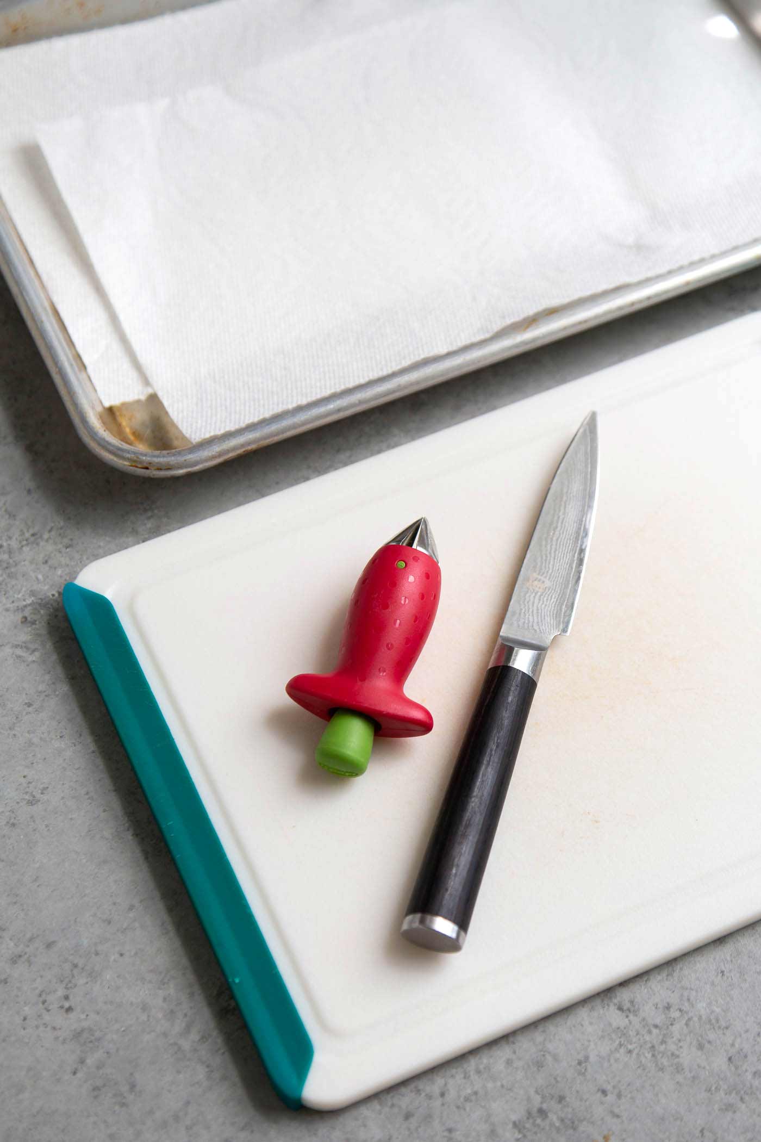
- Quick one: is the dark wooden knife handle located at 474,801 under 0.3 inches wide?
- No
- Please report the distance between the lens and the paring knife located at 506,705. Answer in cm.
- Roughly 46.2 centimetres
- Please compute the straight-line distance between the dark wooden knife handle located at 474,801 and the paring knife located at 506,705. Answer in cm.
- Roughly 3.5 centimetres
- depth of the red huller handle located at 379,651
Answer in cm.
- Roughly 45.3 centimetres
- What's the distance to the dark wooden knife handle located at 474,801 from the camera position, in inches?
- Roughly 17.6 inches
